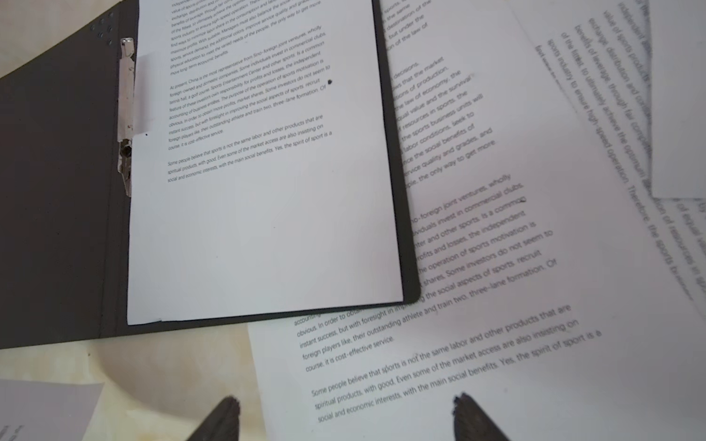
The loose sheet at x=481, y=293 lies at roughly 15.7 cm from the camera.
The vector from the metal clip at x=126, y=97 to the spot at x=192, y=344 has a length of 22.6 cm.
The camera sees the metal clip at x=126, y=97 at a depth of 29.1 cm.
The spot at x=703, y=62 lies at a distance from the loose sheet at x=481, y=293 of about 13.4 cm.
